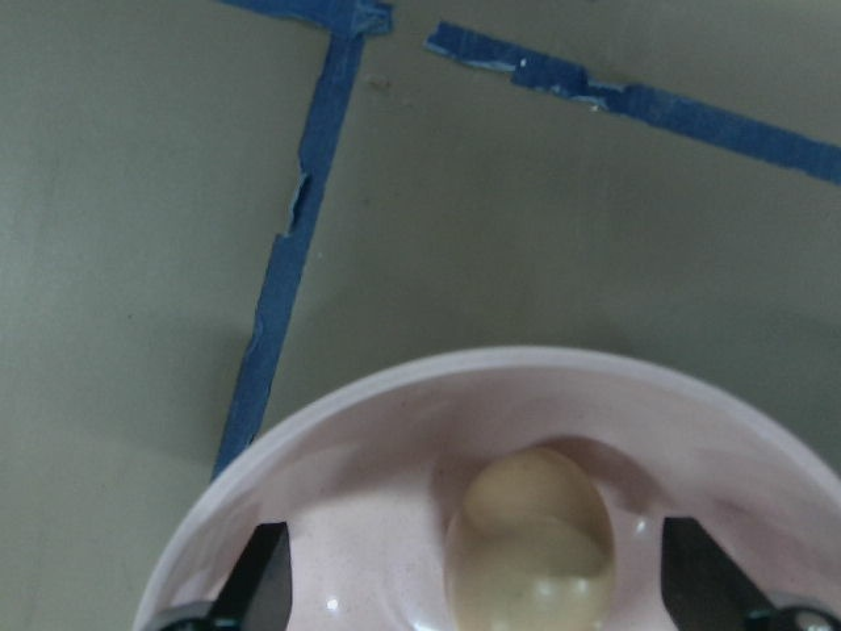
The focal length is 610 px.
Q: In image terms, is the brown egg left of the end effector? Yes or no?
A: no
